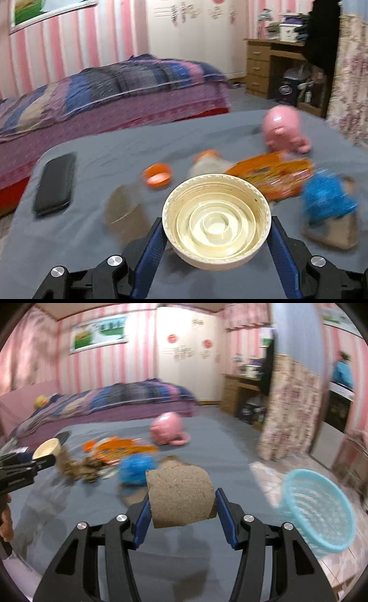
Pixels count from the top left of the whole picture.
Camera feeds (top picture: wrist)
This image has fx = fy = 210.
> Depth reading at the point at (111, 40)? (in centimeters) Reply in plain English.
The image puts the point at (111, 40) at a depth of 257.8 centimetres.
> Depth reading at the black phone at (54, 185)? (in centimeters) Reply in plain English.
The image puts the black phone at (54, 185) at a depth of 31.7 centimetres.
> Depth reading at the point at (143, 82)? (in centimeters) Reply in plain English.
The image puts the point at (143, 82) at a depth of 112.8 centimetres.
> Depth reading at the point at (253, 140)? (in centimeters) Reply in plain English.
The image puts the point at (253, 140) at a depth of 39.6 centimetres.
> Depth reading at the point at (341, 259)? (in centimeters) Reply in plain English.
The image puts the point at (341, 259) at a depth of 15.6 centimetres.
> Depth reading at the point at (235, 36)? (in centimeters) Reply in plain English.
The image puts the point at (235, 36) at a depth of 274.7 centimetres.
